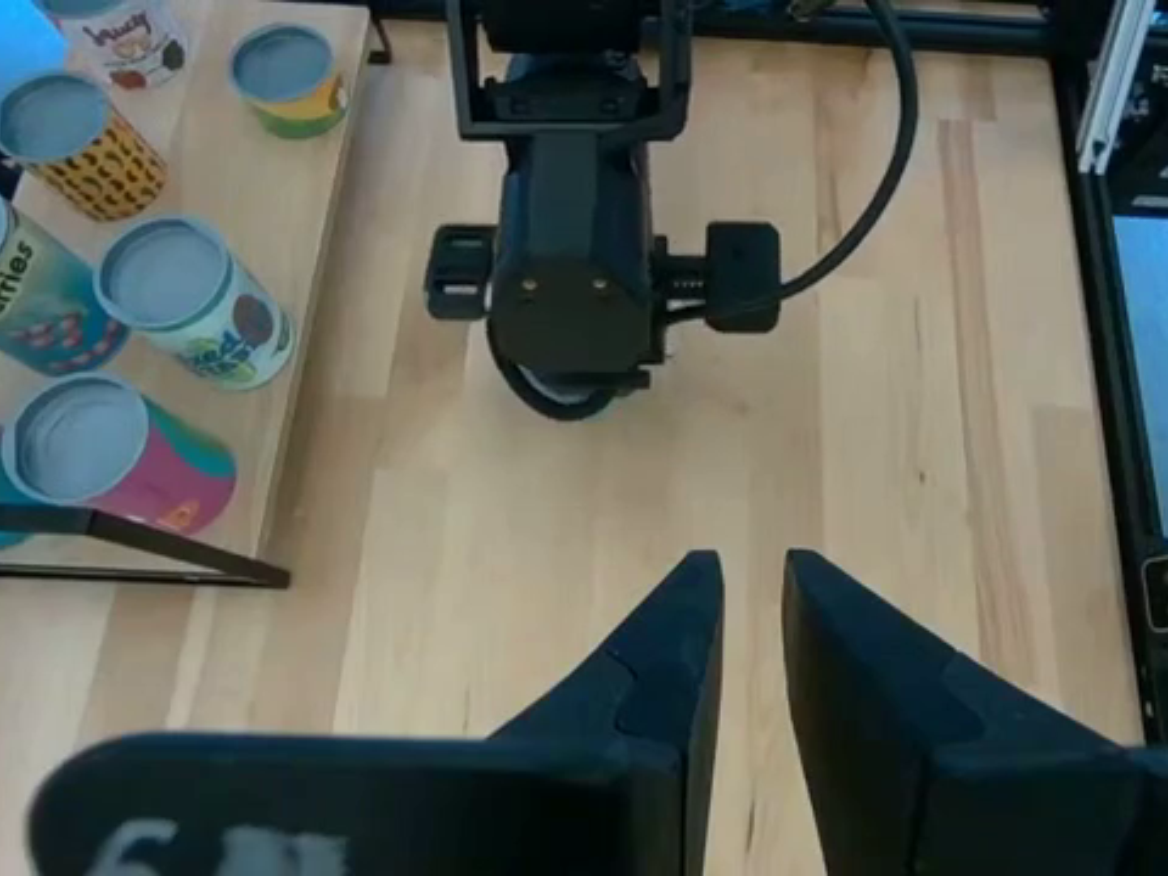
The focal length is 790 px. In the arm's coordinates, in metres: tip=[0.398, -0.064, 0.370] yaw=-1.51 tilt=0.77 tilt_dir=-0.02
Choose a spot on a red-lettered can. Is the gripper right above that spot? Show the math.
Red-lettered can: pixel (100, 451)
Going straight down, the gripper lands at: (649, 741)
Offset right in the image ≈ -0.261 m
Offset up in the image ≈ 0.119 m
Image right, in the arm's axes = (cos(yaw), sin(yaw)) = (cos(-1.51), sin(-1.51)) = (0.061, -0.998)
Image up, in the arm's axes = (-sin(yaw), cos(yaw)) = (0.998, 0.061)
Move = offset right × image right + offset up × image up = -0.261 × (0.061, -0.998) + 0.119 × (0.998, 0.061) = (0.103, 0.268) m
Target = tip + move = (0.398, -0.064) + (0.103, 0.268) = (0.501, 0.204) m
Length of the move = √(0.103² + 0.268²) = 0.287 m
Lined up (within 0.02 m)? 0.287 ≥ 0.02, so no
